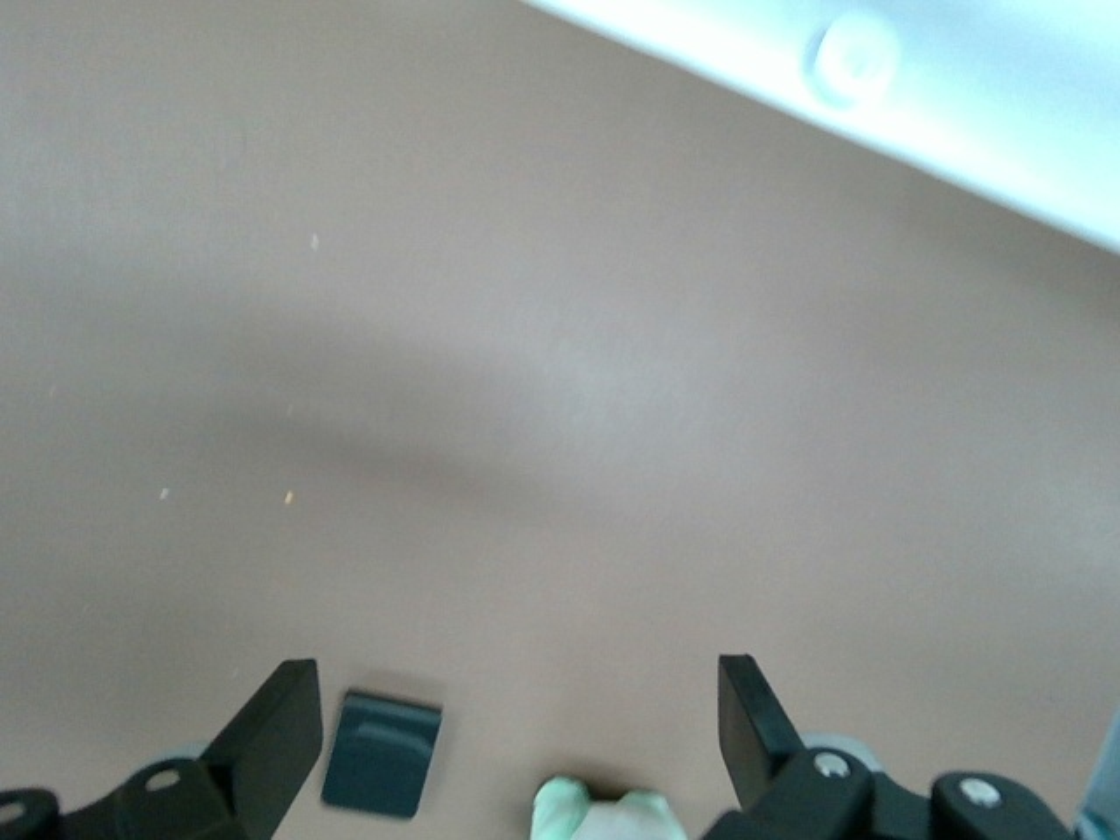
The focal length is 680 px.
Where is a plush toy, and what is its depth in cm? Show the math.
Pixel: (566, 814)
Endpoints: (534, 808), (669, 808)
Size in pixels = 669 - 534 = 135 px
True size ≈ 9.8 cm
Distance = focal length × true size / size in pixels = 680 × 9.8 / 135 = 49.4 cm
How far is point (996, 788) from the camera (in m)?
0.09
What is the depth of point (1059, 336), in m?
0.51
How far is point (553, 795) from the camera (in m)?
0.49
